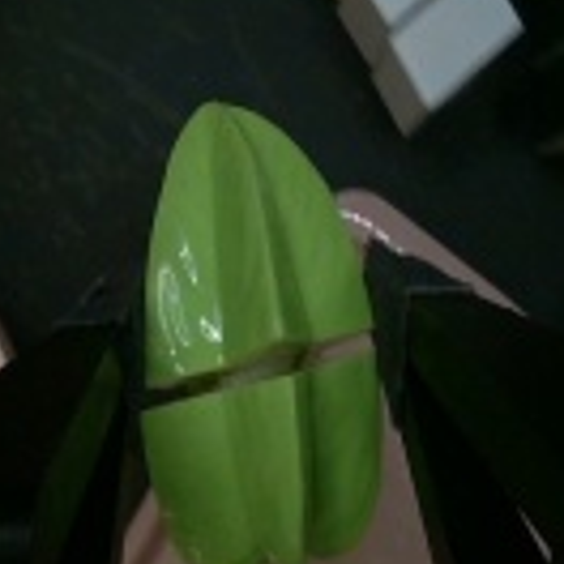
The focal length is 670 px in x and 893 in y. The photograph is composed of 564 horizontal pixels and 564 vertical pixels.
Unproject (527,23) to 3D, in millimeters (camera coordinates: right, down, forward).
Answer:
(88, -70, 243)

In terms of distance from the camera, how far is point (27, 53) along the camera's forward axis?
241 mm

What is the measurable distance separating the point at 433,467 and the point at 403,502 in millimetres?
122

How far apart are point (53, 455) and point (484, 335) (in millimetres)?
64

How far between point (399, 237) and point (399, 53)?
0.048m

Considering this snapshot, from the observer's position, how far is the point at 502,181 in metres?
0.243

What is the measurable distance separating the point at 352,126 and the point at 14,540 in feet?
0.626

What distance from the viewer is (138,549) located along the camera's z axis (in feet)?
0.759

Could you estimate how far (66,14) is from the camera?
0.242 metres

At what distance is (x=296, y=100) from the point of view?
0.795 feet

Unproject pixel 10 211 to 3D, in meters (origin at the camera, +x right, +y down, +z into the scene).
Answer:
(-0.100, -0.019, 0.238)

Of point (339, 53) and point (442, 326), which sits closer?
point (442, 326)

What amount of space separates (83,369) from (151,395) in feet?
0.082

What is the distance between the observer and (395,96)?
22.8 cm

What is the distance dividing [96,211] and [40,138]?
0.030m

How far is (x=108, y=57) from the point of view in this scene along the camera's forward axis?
24.2 cm

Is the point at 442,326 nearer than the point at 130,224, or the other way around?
the point at 442,326

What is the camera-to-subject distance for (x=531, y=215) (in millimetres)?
243

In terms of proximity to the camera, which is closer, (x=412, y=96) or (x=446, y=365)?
(x=446, y=365)

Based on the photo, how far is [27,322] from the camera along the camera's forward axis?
0.777 ft

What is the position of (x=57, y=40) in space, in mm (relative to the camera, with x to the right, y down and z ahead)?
(-84, -68, 242)
